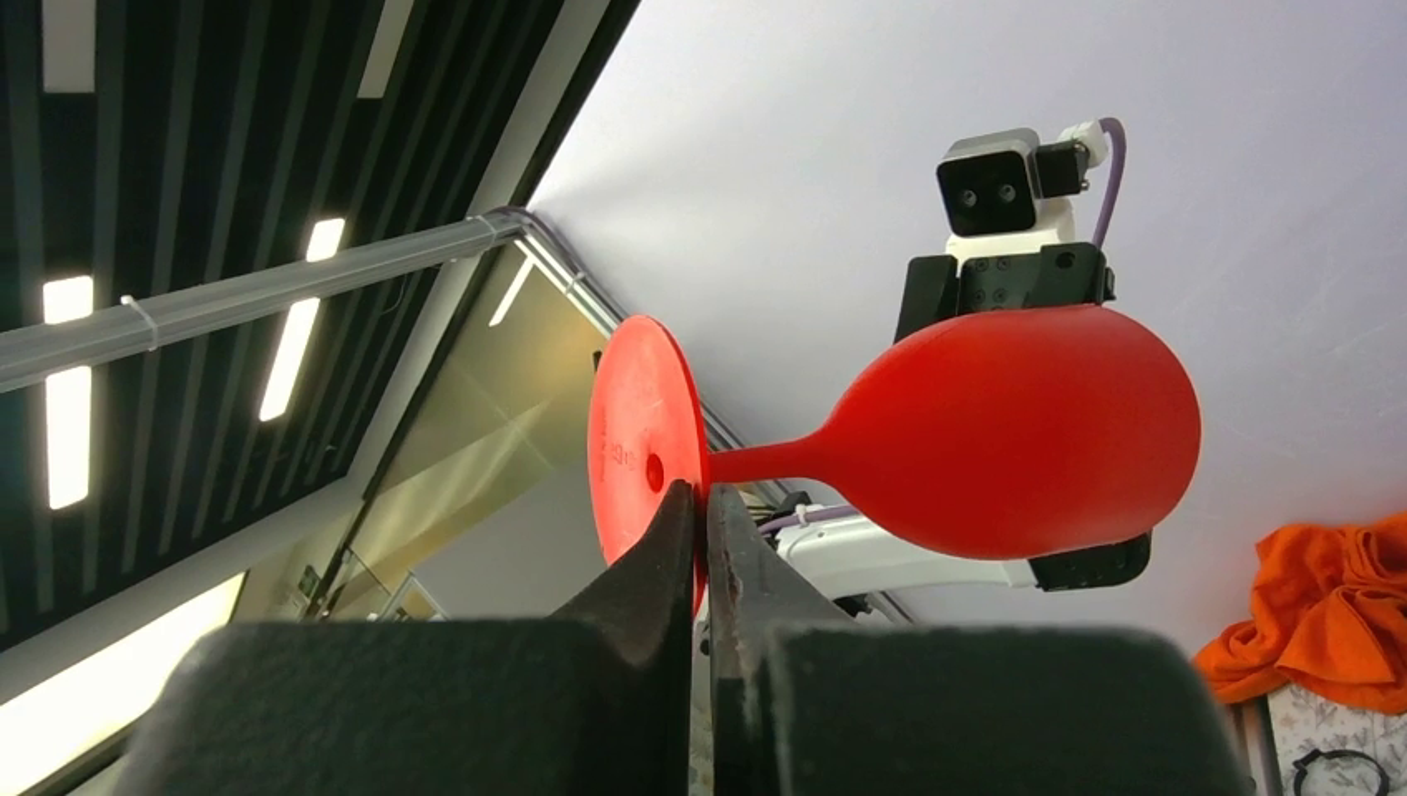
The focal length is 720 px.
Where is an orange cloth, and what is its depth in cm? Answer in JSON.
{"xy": [1321, 639], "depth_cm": 59.5}
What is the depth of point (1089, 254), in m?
0.289
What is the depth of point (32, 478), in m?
2.416
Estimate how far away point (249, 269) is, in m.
2.327
